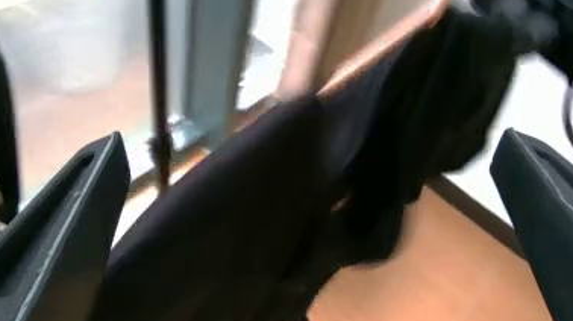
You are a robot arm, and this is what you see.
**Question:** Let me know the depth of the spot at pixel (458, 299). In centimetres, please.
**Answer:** around 150.4 centimetres

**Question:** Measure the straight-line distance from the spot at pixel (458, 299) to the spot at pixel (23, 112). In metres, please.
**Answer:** around 1.325 metres

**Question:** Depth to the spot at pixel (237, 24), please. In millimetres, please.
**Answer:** around 1272 millimetres

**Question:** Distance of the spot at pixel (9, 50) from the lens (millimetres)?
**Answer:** around 1037 millimetres

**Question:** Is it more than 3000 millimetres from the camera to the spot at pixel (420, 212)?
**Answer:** nope

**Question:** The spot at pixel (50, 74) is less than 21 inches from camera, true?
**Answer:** nope

